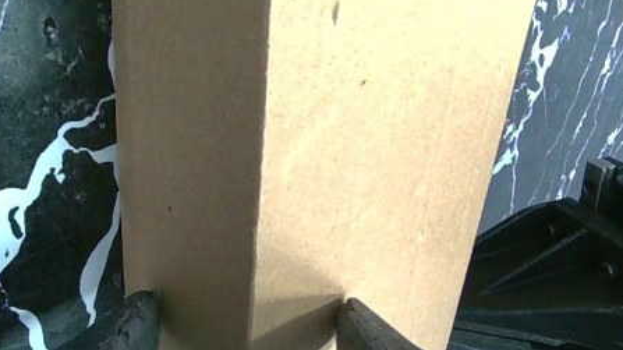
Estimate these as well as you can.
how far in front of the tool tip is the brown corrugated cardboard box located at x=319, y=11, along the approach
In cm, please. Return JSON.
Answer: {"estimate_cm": 1.0}
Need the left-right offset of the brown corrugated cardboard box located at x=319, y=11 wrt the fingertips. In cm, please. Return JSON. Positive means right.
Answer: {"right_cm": 1.3}
